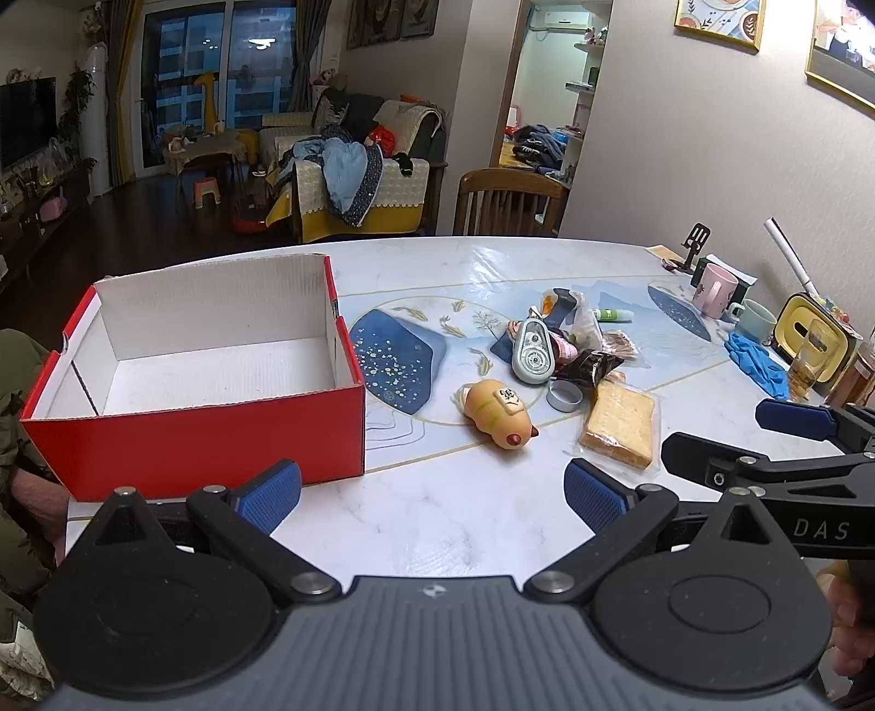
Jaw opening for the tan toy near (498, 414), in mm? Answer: 51 millimeters
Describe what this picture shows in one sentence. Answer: A black gripper with blue pads faces a marble-patterned table holding an open red and white box, a tan animal-shaped toy, a wrapped slice of bread and other small items, with a cluttered living room in the background.
